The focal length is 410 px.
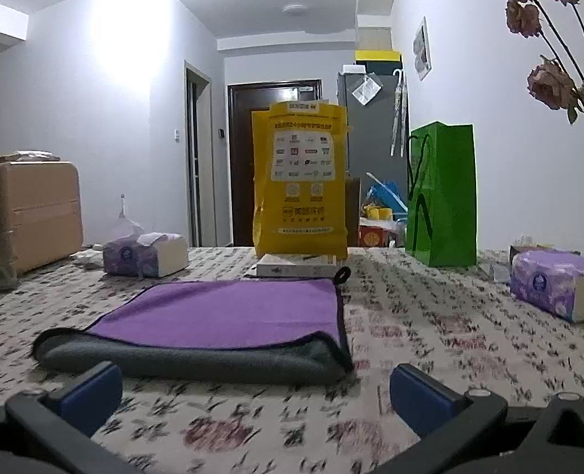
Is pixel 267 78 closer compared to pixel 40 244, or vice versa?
pixel 40 244

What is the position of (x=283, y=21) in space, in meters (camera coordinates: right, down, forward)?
(-0.056, -2.415, 4.178)

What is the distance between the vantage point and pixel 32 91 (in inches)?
117.47

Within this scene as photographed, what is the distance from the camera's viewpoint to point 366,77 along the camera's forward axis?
3.201 meters

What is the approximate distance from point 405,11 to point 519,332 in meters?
3.084

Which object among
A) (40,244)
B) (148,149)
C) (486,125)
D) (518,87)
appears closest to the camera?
(40,244)

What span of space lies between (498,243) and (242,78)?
431.2 cm

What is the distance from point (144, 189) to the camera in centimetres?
301.7

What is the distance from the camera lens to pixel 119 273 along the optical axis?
27.64 inches

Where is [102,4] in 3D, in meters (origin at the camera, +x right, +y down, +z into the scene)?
(-1.568, -2.041, 2.873)

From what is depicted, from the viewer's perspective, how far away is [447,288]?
591mm

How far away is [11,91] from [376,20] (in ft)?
11.619

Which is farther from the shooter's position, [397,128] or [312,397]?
[397,128]

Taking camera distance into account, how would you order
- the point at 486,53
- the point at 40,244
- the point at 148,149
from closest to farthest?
the point at 40,244, the point at 486,53, the point at 148,149

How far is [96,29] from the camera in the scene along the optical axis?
9.503 feet

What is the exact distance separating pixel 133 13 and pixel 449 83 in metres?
2.529

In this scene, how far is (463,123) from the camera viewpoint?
1.744 metres

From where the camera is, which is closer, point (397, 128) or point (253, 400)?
point (253, 400)

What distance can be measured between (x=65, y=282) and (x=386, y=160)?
2.946m

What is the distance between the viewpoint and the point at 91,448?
60 mm

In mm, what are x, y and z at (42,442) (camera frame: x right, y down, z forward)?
(-45, 37, 59)

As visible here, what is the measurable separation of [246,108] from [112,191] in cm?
245.7

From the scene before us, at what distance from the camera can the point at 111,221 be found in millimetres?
3058
